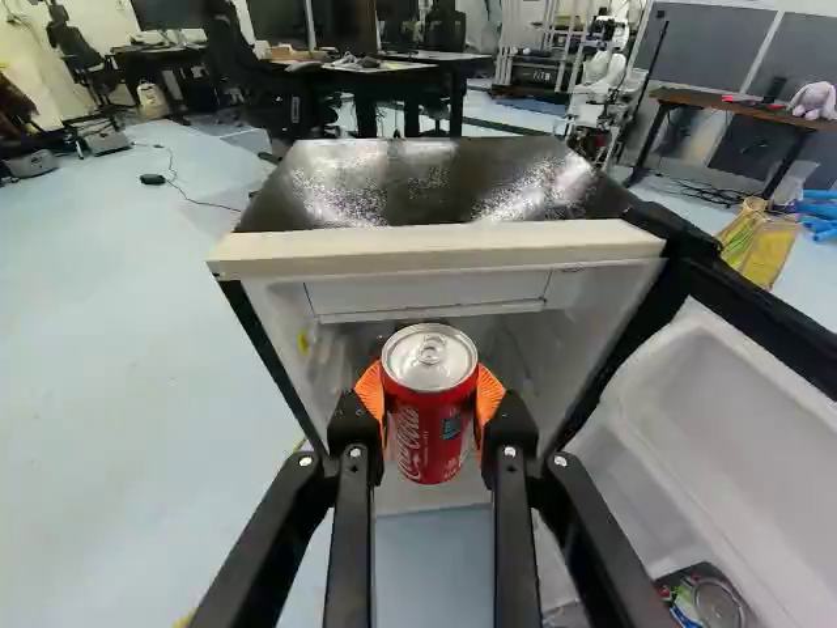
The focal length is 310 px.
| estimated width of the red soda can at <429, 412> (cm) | 3.9 |
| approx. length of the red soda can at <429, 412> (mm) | 92 |
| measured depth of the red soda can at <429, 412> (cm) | 14.6 |
